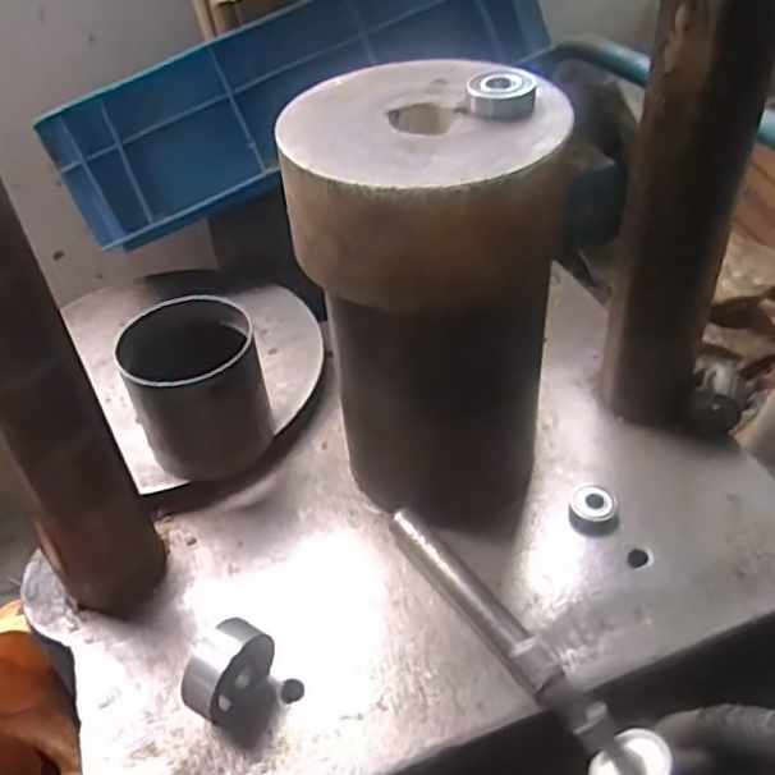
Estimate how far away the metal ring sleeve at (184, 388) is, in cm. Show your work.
Edge pixels: (173, 299), (218, 480)
Physical span ≈ 12.8 cm
Span in pixels = √((218 - 173)² + (480 - 299)²) = 187 px
Focal length ≈ 780 px
Distance = focal length · physical span / span in pixels = 780 · 12.8 / 187 = 53.4 cm
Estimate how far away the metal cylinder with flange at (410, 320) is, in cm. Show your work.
Edge pixels: (439, 60), (387, 513)
Physical span ≈ 27.8 cm
Span in pixels = √((439 - 387)² + (513 - 60)²) = 456 px
Distance = focal length · physical span / span in pixels = 780 · 27.8 / 456 = 47.6 cm
